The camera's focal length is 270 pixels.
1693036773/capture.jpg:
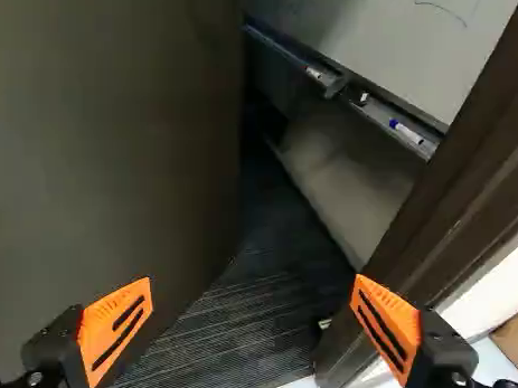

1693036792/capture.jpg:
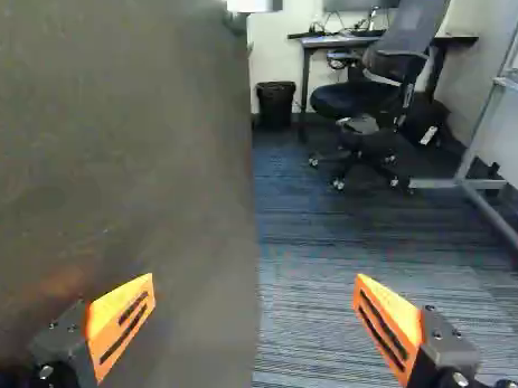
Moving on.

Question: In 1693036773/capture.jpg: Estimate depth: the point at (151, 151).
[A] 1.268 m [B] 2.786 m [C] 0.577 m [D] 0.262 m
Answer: [C] 0.577 m

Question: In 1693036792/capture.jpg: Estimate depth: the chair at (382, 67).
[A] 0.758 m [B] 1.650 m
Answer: [B] 1.650 m

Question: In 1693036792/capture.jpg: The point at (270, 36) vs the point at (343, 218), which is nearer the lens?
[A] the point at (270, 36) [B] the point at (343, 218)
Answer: [B] the point at (343, 218)

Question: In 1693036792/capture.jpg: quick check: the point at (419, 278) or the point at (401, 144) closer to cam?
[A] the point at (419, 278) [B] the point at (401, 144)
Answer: [A] the point at (419, 278)

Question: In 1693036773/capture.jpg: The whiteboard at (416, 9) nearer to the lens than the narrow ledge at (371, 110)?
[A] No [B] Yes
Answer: [B] Yes

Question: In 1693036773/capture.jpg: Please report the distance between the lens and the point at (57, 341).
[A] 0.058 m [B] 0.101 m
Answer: [B] 0.101 m

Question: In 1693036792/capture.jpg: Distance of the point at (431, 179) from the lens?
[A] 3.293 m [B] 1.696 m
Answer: [B] 1.696 m

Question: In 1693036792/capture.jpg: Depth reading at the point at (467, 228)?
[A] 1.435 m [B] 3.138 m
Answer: [A] 1.435 m

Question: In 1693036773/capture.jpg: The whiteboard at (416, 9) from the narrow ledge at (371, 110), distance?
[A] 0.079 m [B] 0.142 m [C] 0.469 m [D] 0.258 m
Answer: [D] 0.258 m

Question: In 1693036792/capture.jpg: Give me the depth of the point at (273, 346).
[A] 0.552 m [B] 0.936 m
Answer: [B] 0.936 m

